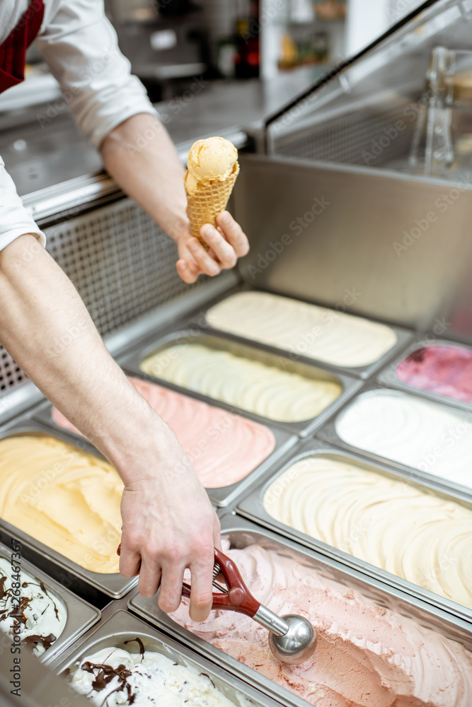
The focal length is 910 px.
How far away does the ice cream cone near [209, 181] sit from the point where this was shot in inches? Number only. 40.5
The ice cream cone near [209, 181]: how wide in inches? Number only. 2.2
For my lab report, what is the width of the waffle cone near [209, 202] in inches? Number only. 2.2
